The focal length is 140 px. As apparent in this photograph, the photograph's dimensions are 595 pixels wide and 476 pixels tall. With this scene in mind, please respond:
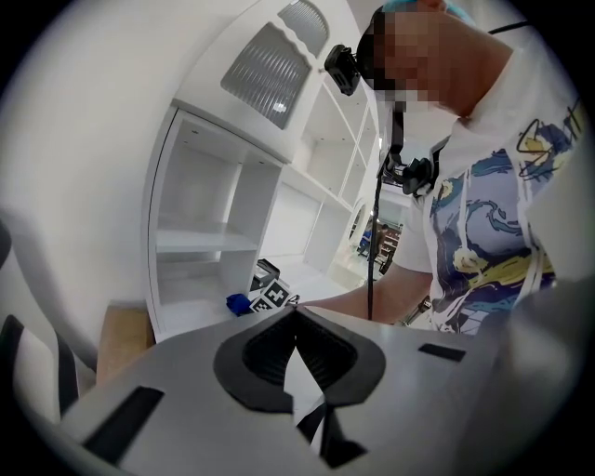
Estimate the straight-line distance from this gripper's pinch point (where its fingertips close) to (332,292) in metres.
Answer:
0.826

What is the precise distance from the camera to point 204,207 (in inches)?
18.36

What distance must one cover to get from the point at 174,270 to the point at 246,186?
0.424 metres

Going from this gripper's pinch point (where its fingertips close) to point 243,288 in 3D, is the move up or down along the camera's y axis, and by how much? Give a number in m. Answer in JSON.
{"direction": "down", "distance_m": 0.116}

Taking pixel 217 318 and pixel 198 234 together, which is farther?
pixel 217 318

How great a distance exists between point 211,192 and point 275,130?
1.100 ft

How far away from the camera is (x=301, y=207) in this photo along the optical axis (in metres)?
0.876

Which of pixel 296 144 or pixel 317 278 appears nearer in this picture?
pixel 296 144

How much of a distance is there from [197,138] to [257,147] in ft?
0.479

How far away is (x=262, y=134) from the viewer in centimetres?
25.5

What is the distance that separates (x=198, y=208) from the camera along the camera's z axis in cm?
45.0

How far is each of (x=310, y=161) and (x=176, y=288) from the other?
87.5 centimetres

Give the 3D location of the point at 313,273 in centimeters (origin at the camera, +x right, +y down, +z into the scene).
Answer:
(13.3, 25.4, 99.1)

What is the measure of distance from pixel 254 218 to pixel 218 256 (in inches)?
12.11

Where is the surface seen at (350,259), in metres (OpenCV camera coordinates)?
(0.738, 0.286, 1.812)

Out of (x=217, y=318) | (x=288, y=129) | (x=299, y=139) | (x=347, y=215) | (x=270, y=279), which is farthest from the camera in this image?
(x=347, y=215)

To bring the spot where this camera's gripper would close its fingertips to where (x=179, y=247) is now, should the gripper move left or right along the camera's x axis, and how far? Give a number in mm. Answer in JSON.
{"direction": "left", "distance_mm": 249}

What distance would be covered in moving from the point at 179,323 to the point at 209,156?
535 millimetres

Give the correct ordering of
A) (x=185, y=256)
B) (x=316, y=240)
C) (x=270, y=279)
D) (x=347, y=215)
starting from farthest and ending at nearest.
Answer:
(x=316, y=240)
(x=347, y=215)
(x=270, y=279)
(x=185, y=256)

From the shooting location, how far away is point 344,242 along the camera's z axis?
1.711m

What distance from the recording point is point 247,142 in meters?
0.255

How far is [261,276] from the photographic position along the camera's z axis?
58.4cm

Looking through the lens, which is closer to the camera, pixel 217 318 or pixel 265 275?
pixel 217 318

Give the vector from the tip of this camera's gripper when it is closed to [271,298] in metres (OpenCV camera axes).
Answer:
(-0.069, 0.098, 0.224)

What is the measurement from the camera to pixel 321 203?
3.360 ft

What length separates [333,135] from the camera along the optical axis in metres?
0.607

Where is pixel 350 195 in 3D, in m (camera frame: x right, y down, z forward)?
(0.376, -0.291, 0.890)
